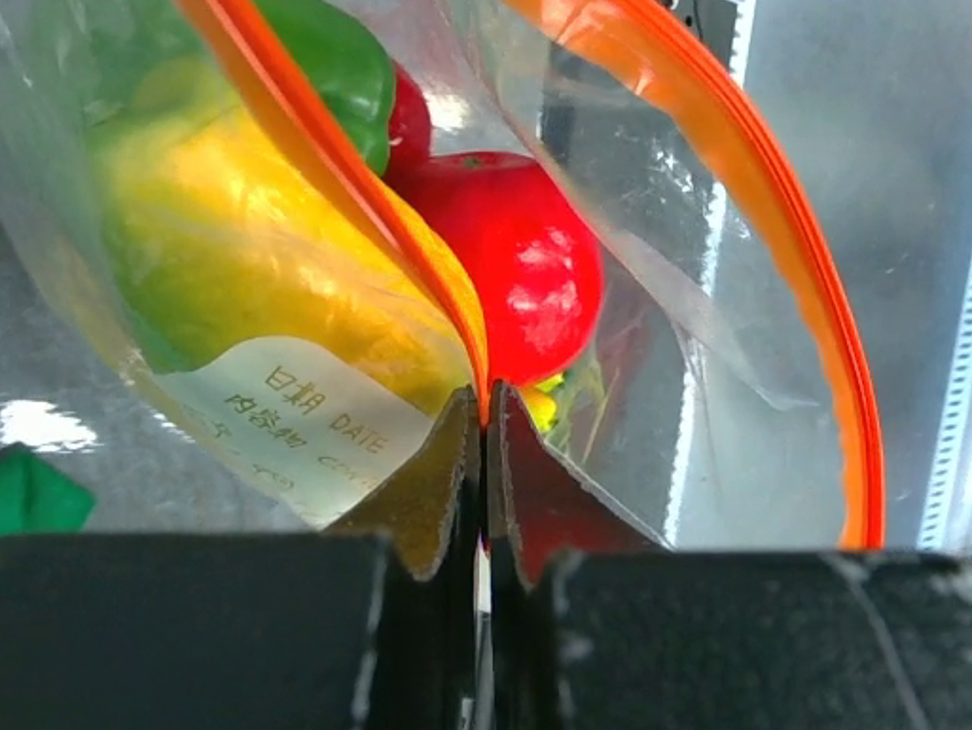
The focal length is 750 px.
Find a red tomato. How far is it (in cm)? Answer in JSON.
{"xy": [523, 245], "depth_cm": 20.4}
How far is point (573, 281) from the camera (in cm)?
21.2
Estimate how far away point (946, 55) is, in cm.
58.3
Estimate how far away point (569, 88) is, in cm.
38.7
